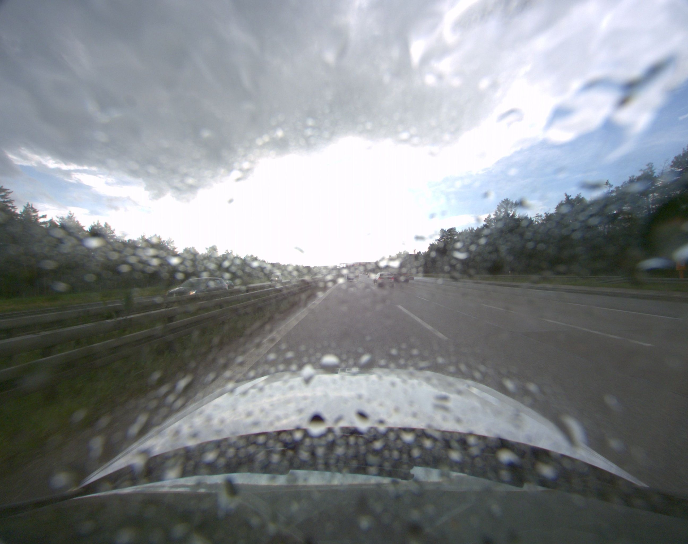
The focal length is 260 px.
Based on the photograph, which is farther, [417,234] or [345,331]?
[417,234]

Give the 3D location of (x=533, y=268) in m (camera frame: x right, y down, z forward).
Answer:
(31.96, -0.39, 44.55)

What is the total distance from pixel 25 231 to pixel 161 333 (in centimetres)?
5520

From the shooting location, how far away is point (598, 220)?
31788 millimetres

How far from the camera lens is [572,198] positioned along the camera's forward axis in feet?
147

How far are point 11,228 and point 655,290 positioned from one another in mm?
69822

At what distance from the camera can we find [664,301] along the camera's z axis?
10.4m

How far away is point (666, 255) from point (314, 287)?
3529 cm

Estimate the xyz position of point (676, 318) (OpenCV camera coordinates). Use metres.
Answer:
(9.12, 1.33, 7.16)

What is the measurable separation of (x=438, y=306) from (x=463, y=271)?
6993cm

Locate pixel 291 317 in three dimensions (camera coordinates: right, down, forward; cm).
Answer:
(-184, 151, 832)

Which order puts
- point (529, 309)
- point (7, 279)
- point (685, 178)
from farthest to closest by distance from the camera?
point (7, 279), point (685, 178), point (529, 309)

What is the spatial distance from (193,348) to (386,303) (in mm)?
8341

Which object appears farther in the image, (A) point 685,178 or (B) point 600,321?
(A) point 685,178

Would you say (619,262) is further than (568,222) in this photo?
No

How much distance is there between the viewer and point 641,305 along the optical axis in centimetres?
953

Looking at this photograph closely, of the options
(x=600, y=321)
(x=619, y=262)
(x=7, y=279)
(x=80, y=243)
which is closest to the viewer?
(x=600, y=321)

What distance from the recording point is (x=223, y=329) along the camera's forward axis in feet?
19.4

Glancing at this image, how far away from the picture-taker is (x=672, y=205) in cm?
2561

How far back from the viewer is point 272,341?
5619 millimetres

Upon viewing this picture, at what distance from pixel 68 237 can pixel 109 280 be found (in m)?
10.9

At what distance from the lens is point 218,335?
5604 millimetres

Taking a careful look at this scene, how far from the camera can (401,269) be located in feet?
119
